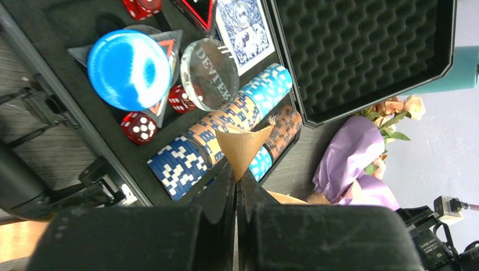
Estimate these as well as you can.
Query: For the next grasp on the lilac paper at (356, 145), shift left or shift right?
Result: right
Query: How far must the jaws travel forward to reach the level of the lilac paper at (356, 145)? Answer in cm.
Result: 17.9
